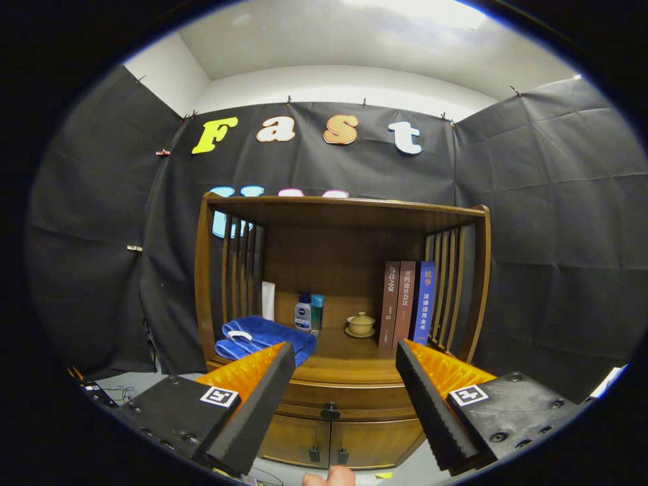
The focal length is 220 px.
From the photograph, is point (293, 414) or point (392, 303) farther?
point (392, 303)

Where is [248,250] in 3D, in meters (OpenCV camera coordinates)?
(-0.217, 0.022, 0.612)

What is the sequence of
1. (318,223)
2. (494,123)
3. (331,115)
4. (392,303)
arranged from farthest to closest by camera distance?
(331,115) → (494,123) → (318,223) → (392,303)

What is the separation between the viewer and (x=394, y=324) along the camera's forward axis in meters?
0.491

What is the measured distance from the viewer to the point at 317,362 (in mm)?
416

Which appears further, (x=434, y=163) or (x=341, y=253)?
(x=434, y=163)

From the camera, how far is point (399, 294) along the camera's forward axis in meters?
0.496

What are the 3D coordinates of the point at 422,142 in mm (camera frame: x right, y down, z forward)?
(580, -725, 1131)

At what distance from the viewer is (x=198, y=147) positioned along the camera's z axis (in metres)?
1.135

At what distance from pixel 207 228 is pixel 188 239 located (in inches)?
32.72

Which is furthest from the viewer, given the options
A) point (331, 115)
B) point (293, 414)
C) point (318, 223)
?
point (331, 115)

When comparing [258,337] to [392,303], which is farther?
[392,303]

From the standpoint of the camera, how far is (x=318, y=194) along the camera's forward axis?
109.2cm

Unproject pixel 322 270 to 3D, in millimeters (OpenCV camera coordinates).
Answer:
(-4, 97, 682)

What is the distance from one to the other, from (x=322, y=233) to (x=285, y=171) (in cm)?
62.1

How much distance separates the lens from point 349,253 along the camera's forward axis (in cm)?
67.8

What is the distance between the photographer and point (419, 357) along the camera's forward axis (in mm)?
109

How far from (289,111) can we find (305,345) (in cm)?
148.0

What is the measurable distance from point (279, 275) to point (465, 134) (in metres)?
1.440

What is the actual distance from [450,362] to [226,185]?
124.7 cm

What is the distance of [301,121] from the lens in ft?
3.845

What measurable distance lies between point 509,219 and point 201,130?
1.896 metres

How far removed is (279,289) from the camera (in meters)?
0.692
